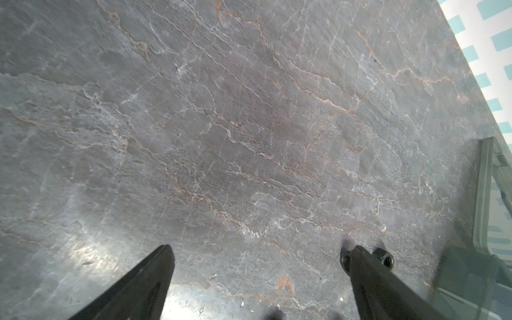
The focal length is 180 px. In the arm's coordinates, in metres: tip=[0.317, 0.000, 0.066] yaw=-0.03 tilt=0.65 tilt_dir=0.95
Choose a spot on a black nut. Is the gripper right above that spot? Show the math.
Black nut: at (388, 258)
Going straight down, the gripper lands at: (230, 225)
Offset right in the image ≈ 0.181 m
Offset up in the image ≈ -0.054 m
Image right, in the arm's axes = (cos(yaw), sin(yaw)) = (cos(-0.03), sin(-0.03)) = (1.000, -0.030)
Image up, in the arm's axes = (-sin(yaw), cos(yaw)) = (0.030, 1.000)
Move = offset right · image right + offset up · image up = 0.181 · (1.000, -0.030) + (-0.054) · (0.030, 1.000) = (0.179, -0.059) m
Goal = tip + move = (0.317, 0.000) + (0.179, -0.059) = (0.496, -0.059) m
Length of the move = √(0.179² + (-0.059)²) = 0.188 m
Lined up (within 0.02 m)? 0.188 ≥ 0.02, so no
